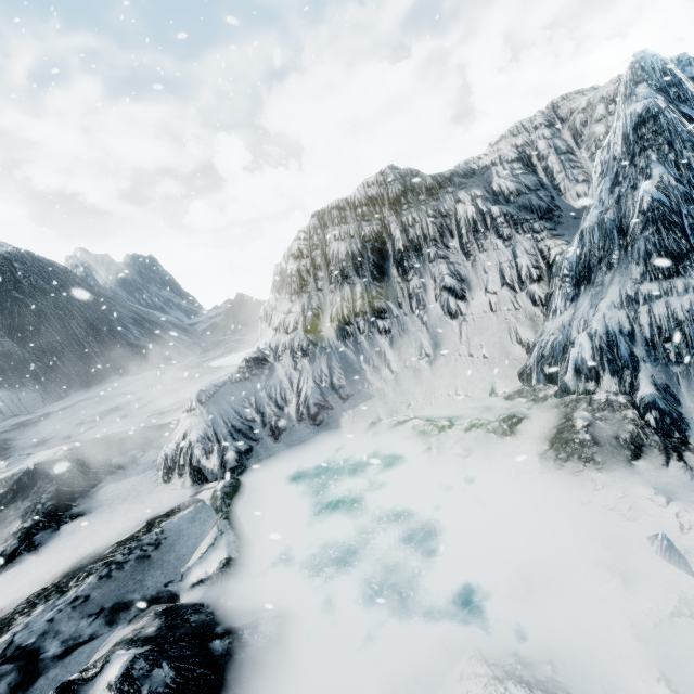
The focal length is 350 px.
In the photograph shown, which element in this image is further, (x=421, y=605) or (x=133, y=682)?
(x=421, y=605)

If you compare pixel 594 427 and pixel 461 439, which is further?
pixel 461 439

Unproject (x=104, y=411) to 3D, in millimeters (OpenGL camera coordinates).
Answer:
(-9047, -2408, -12953)

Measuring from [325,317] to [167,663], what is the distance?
22.1 feet

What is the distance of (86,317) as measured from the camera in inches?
932

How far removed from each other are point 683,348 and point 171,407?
1212 centimetres

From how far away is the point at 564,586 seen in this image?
107 inches

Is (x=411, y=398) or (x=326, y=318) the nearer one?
(x=411, y=398)

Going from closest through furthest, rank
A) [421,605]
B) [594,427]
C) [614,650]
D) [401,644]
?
[614,650], [401,644], [421,605], [594,427]

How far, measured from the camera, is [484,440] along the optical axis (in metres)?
4.66

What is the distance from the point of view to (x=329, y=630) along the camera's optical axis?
301cm

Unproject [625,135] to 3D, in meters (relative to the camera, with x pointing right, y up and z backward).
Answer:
(5.15, 3.93, -6.43)

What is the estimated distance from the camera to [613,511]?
10.3 ft

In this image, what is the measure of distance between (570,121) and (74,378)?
26670 millimetres

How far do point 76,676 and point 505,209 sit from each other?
998 centimetres

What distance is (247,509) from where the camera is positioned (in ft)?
15.7

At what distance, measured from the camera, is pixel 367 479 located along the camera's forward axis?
4.88 metres

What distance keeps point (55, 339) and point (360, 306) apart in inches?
897

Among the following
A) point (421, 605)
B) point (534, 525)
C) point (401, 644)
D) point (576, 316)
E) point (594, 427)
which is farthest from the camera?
point (576, 316)

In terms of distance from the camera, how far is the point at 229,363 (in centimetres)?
1992

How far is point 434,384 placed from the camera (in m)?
6.60

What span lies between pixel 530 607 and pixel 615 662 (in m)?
0.54

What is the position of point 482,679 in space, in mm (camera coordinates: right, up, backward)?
(872, -2148, -2242)
